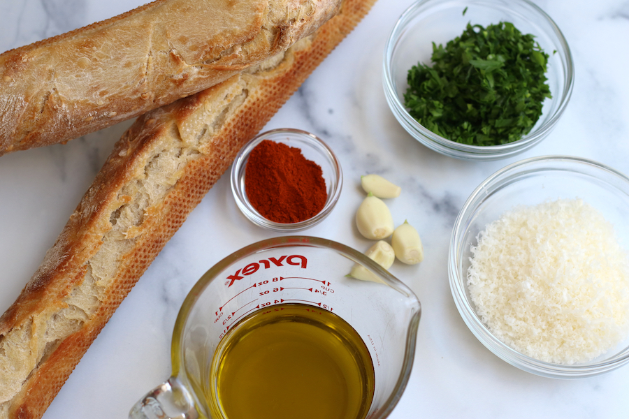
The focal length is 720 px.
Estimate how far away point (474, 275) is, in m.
0.36
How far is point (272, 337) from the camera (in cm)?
33.5
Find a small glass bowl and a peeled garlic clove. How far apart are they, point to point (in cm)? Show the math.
Small glass bowl: pixel (311, 154), depth ≈ 39.6 cm
Peeled garlic clove: pixel (374, 218), depth ≈ 37.6 cm
Gap across the image ≈ 4.8 cm
Depth gap = 39.6 - 37.6 = 2.0 cm
Total distance = √(gap across the image² + depth gap²) = √(4.8² + 2.0²) = 5.2 cm
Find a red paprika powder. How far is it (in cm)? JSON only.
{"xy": [284, 183], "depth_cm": 37.5}
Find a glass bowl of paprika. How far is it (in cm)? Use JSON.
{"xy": [286, 180], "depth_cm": 37.5}
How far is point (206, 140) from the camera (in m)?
0.37
